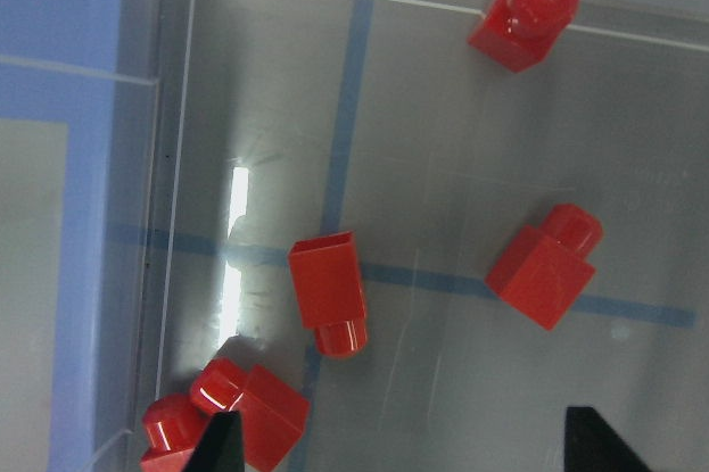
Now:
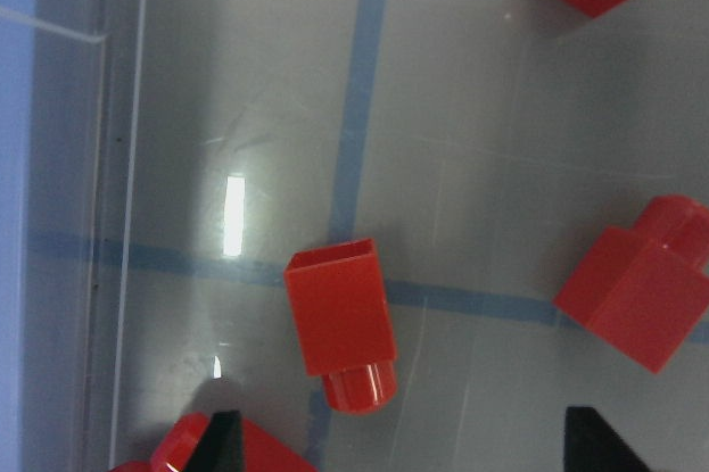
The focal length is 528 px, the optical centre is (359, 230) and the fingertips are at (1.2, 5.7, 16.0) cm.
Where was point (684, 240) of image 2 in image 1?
[571, 237]
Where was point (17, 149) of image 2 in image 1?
[101, 164]
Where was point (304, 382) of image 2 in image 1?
[301, 337]
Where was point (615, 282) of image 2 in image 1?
[520, 266]
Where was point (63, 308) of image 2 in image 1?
[125, 280]
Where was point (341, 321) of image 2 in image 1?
[328, 290]
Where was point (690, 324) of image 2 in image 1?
[573, 297]
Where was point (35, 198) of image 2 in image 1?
[111, 200]
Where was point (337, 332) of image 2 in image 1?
[325, 298]
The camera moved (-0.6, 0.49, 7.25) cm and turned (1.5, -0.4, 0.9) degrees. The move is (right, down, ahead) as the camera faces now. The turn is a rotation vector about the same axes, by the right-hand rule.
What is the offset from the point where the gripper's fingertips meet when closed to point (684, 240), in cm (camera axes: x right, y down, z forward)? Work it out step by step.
Match in image 1: (571, 237)
Lens distortion: small
Corrected for the turn = (571, 237) rotated by (-1.5, 0.4, -0.9) degrees = (576, 247)
Disparity in x = 576 - 684 = -108 px
Pixels from centre = 576 - 359 = 217 px
Depth = (focal length × move right - pixels from centre × move ahead) / disparity = (528 × (-0.6) - 217 × 7.25) / (-108) = (-316.8 - 1573.25) / (-108) = -1890.05 / (-108) = 17.5 cm
Right of the camera = (x - centre x) × depth / focal length = (684 - 359) × 17.5 / 528 = 10.8 cm
Down from the camera = (y - centre y) × depth / focal length = (240 - 230) × 17.5 / 528 = 0.3 cm
From the fingertips = (right, down, depth) - fingertips = (10.8, 0.3, 17.5) - (1.2, 5.7, 16.0) = (9.6, -5.4, 1.5) cm
Between the fingers? no
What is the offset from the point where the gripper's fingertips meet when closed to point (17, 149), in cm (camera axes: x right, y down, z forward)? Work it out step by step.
Match in image 1: (101, 164)
Lens distortion: small
Corrected for the turn = (101, 164) rotated by (-1.5, 0.4, -0.9) degrees = (105, 182)
Disparity in x = 105 - 17 = 88 px
Pixels from centre = 105 - 359 = -254 px
Depth = (focal length × move right - pixels from centre × move ahead) / disparity = (528 × (-0.6) - (-254) × 7.25) / 88 = (-316.8 - (-1841.5)) / 88 = 1524.7 / 88 = 17.3 cm
Right of the camera = (x - centre x) × depth / focal length = (17 - 359) × 17.3 / 528 = -11.2 cm
Down from the camera = (y - centre y) × depth / focal length = (149 - 230) × 17.3 / 528 = -2.7 cm
From the fingertips = (right, down, depth) - fingertips = (-11.2, -2.7, 17.3) - (1.2, 5.7, 16.0) = (-12.4, -8.4, 1.3) cm
Between the fingers? no
